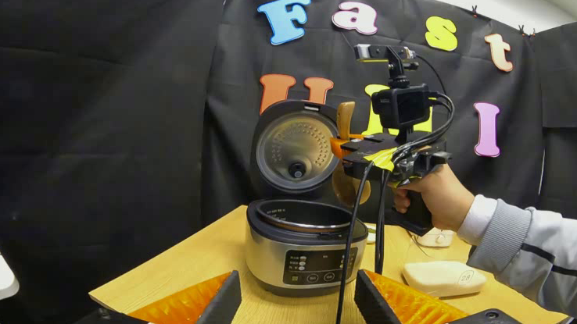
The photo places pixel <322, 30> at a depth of 105cm.
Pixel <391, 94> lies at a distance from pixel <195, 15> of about 108cm.
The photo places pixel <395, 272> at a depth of 50cm.
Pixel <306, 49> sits 106cm from the camera.
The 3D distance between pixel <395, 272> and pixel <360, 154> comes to 41cm.
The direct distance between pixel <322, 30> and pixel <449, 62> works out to 67cm.
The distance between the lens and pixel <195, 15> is 90cm.
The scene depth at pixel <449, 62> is 97cm.
